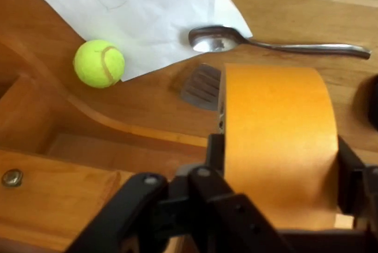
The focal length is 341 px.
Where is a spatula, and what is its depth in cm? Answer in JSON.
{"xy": [201, 88], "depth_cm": 45.3}
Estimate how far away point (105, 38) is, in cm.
44.4
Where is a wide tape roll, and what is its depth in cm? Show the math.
Location: (280, 120)
Opposite edges: (224, 146), (337, 147)
Size in the image = √((337 − 224)² + (147 − 146)²) = 113 px
True size ≈ 4.8 cm
Depth = focal length × true size / size in the image = 341 × 4.8 / 113 = 14.5 cm
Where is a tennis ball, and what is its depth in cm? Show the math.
Location: (99, 64)
Opposite edges: (73, 64), (124, 64)
Size in the image = 124 − 73 = 51 px
True size ≈ 6.2 cm
Depth = focal length × true size / size in the image = 341 × 6.2 / 51 = 41.5 cm
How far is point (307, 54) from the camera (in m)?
0.40
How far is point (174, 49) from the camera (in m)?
0.44
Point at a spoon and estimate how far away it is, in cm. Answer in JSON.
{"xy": [298, 48], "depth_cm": 39.0}
